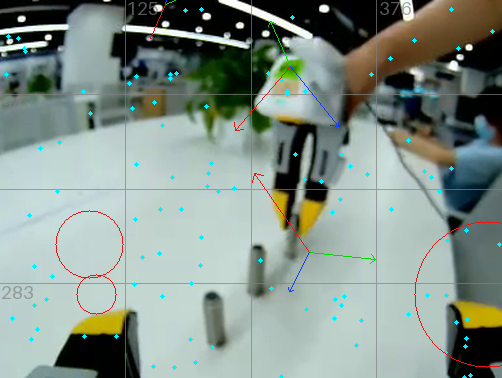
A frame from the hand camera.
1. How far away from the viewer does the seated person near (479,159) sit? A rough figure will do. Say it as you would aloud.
seventy-four centimetres
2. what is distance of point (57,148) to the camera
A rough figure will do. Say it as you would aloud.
seventy-three centimetres
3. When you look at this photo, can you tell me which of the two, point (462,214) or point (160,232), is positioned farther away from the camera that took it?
point (462,214)
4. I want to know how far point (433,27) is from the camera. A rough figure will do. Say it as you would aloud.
twenty-two centimetres
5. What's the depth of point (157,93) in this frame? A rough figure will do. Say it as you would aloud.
three hundred ninety centimetres
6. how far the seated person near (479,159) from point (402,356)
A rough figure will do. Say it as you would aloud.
ninety-two centimetres
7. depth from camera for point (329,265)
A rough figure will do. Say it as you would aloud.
thirty-two centimetres
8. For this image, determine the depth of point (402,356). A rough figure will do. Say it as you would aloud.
eighteen centimetres
